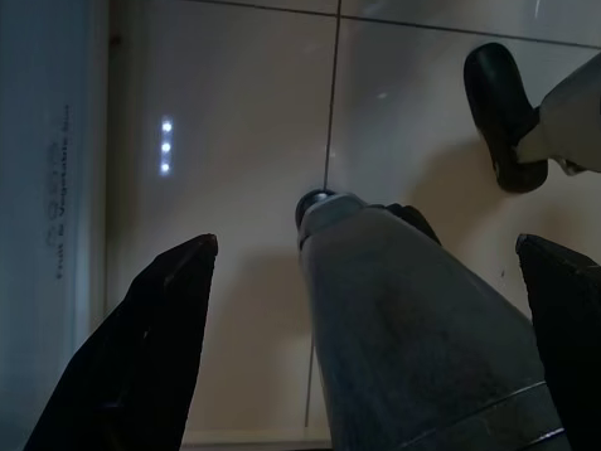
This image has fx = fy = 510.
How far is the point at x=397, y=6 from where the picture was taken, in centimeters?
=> 58.3
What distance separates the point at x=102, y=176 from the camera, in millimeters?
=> 546
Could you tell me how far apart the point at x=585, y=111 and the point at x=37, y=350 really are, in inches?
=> 19.1
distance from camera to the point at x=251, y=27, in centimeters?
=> 57.3
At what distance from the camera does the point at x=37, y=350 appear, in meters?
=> 0.448
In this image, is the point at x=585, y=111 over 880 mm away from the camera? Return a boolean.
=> False
